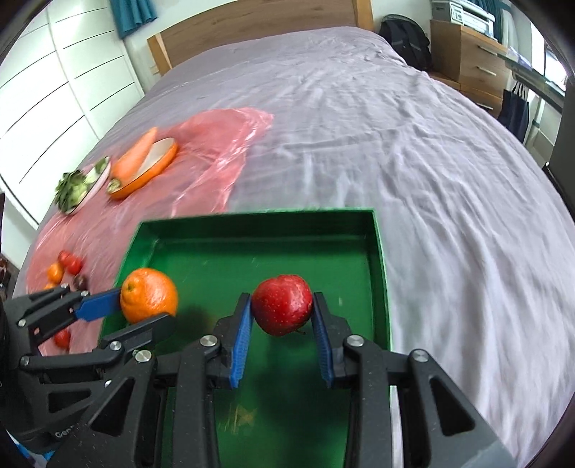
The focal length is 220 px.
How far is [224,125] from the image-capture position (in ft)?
0.910

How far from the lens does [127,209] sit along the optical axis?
0.275 m

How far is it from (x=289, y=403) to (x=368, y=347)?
3.34 inches

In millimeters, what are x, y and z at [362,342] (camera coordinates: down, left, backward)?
(39, -32, -76)

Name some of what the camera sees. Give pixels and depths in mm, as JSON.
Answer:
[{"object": "green tray", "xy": [201, 230], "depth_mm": 197}, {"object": "red apple", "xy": [281, 304], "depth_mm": 104}]

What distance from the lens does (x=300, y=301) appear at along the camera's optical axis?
0.106 m

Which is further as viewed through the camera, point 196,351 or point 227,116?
point 227,116

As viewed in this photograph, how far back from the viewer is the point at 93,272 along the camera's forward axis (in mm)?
213

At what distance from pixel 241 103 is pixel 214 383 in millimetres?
522

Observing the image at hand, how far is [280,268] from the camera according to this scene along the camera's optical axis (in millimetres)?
177

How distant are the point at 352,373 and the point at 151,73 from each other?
212.4 centimetres

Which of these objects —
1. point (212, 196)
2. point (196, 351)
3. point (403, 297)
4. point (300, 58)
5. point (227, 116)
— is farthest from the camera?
point (300, 58)

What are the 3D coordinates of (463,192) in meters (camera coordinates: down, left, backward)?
(-0.053, -0.198, -0.175)

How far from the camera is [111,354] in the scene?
0.075m

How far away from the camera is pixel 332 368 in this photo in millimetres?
69

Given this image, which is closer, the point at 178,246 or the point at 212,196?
the point at 178,246

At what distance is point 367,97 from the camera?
35.3 centimetres

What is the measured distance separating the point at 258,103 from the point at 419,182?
37.0 cm
